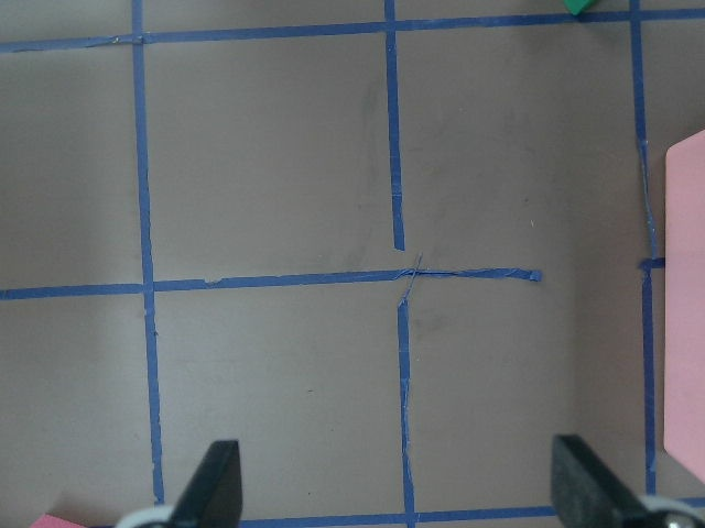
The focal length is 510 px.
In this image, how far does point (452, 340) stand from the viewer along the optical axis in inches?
19.28

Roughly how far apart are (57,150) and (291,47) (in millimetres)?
244

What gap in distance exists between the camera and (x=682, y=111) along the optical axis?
0.48 meters

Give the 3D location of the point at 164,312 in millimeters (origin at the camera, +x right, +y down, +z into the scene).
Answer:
(-182, 45, 491)

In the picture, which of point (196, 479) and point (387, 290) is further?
point (387, 290)

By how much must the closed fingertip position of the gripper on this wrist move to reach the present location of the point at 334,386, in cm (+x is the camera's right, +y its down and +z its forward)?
(-3.1, 5.8, 33.1)

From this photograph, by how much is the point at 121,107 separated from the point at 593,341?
503 millimetres

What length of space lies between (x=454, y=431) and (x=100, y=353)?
34.9 cm

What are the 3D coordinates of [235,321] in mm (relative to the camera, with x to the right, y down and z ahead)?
(-114, 54, 491)

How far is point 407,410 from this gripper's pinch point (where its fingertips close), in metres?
0.34

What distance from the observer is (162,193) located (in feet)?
1.60

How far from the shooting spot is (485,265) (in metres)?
0.49

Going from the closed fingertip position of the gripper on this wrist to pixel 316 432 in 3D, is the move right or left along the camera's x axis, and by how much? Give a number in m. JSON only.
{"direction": "left", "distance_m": 0.048}

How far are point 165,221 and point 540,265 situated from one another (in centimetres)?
36.0

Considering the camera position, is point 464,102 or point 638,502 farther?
point 464,102

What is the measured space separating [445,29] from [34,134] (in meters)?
0.41

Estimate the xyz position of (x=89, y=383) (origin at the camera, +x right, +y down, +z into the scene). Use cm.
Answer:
(-25.5, 11.4, 49.3)

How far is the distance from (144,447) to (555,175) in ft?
1.55

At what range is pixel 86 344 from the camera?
1.615ft

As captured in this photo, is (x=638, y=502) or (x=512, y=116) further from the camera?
(x=512, y=116)

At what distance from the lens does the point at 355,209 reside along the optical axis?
48.8 centimetres

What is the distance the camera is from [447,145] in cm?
48.6

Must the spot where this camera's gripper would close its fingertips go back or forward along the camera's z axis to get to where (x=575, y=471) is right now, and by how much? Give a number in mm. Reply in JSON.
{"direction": "back", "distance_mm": 32}

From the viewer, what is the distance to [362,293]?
0.49m

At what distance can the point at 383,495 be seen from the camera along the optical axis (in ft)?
1.62
